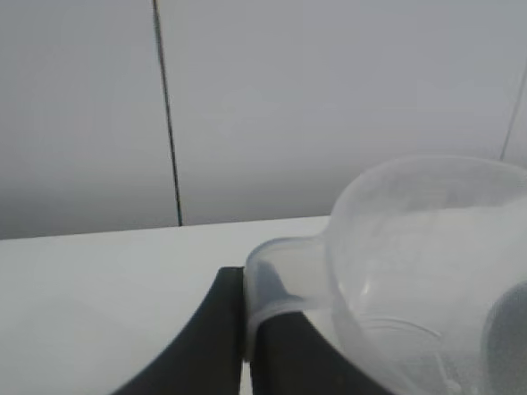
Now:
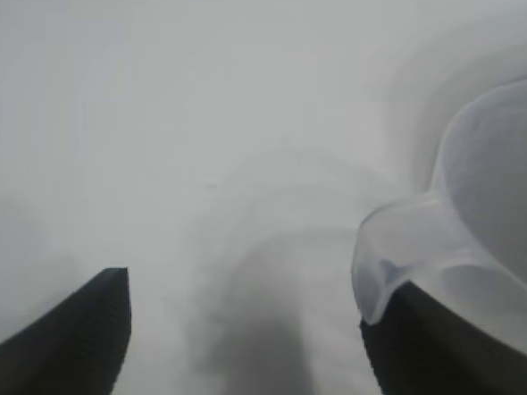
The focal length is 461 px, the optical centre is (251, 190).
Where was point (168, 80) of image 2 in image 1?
[126, 358]
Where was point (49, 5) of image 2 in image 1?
[32, 271]
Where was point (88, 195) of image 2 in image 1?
out of view
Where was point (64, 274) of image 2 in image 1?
out of view
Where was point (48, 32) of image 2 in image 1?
[28, 300]
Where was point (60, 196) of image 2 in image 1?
out of view
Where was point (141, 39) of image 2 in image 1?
[107, 313]
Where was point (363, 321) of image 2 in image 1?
on the gripper
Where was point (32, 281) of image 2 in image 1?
out of view
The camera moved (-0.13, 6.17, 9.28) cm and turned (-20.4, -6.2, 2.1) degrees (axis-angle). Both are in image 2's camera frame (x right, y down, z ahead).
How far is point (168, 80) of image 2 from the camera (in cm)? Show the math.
Same point in image 1: (126, 358)
Lens distortion: small
Corrected for the turn = (126, 358) rotated by (20.4, 6.2, -2.1) degrees = (187, 188)
Disparity in y = 188 - 80 = 108 px
Pixels from centre = 188 - 190 = -2 px
Depth = (focal length · move down - pixels from centre · move ahead) / disparity = (461 · 6.17 - (-2) · 9.28) / 108 = (2844.37 - (-18.56)) / 108 = 2862.93 / 108 = 26.5 cm
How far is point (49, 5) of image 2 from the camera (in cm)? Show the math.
Same point in image 1: (32, 271)
Lens distortion: small
Corrected for the turn = (32, 271) rotated by (20.4, 6.2, -2.1) degrees = (91, 112)
Disparity in y = 112 - 5 = 107 px
Pixels from centre = 112 - 190 = -78 px
Depth = (focal length · move down - pixels from centre · move ahead) / disparity = (461 · 6.17 - (-78) · 9.28) / 107 = (2844.37 - (-723.84)) / 107 = 3568.21 / 107 = 33.3 cm
